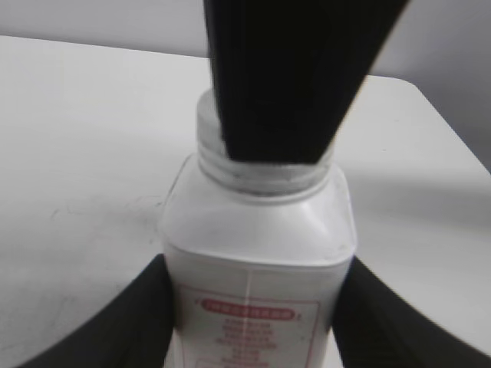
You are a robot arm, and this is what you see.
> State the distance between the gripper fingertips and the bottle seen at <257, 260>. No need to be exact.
I'd put it at 3 cm.
